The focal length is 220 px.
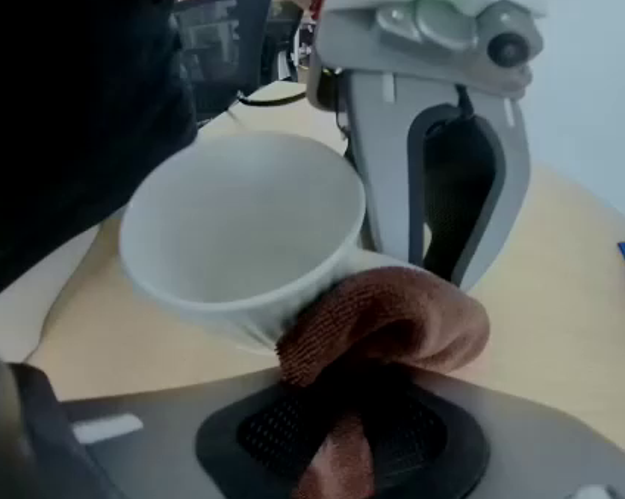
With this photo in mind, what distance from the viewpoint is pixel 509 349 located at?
13.5 cm

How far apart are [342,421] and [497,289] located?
0.19 meters

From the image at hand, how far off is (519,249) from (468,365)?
16.3 centimetres

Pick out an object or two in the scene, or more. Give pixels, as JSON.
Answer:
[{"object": "brown cloth", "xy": [382, 318]}]

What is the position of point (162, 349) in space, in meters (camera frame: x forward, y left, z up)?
(0.150, 0.116, -0.075)

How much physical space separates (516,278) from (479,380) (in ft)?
0.40

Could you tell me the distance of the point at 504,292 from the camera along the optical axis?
16.5cm

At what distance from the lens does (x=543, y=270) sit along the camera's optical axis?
175mm

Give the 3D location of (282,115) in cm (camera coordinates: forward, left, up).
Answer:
(36.6, 5.9, 23.8)

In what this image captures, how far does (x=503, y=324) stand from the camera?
0.485 feet

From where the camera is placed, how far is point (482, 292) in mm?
168

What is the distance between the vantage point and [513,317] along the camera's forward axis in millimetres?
150

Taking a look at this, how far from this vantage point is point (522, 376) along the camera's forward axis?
0.12m

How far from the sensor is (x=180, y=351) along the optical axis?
0.15 metres
